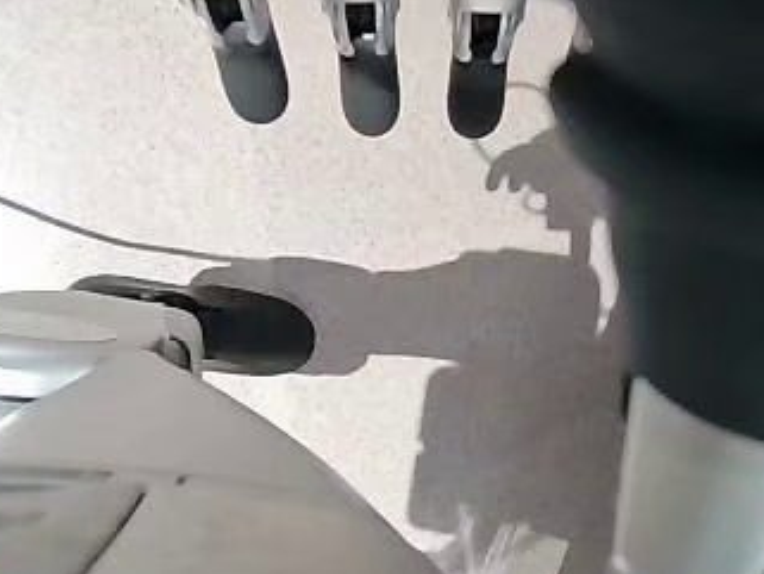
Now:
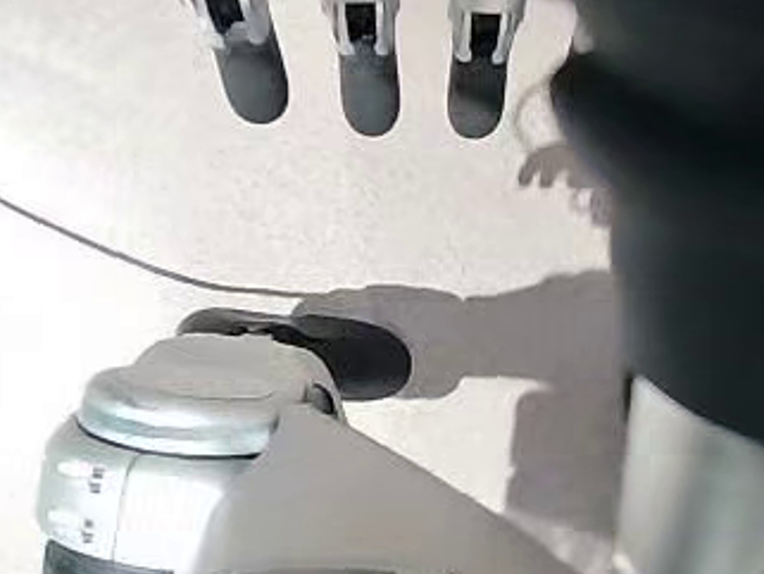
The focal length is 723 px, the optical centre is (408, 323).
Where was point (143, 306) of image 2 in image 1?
[26, 269]
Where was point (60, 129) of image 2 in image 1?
out of view
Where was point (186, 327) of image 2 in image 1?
[73, 293]
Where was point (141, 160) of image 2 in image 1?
[27, 116]
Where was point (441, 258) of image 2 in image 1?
[350, 231]
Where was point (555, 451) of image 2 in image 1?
[462, 429]
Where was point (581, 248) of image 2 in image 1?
[493, 227]
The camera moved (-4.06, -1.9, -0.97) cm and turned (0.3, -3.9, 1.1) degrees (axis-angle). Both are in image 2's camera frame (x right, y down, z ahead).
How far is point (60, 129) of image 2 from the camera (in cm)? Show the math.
In image 1: out of view, so can't triangulate
Estimated depth ≈ 58.7 cm
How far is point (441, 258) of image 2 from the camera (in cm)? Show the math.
In image 1: (350, 231)
Lens distortion: small
Corrected for the turn = (350, 231) rotated by (-0.3, 3.9, -1.1) degrees = (398, 236)
Disparity in x = 398 - 441 = -43 px
Pixels from centre = 398 - 408 = -10 px
Depth = (focal length * move right - pixels from centre * move ahead) / disparity = (723 * (-4.06) - (-10) * (-0.97)) / (-43) = (-2935.38 - 9.7) / (-43) = -2945.08 / (-43) = 68.5 cm
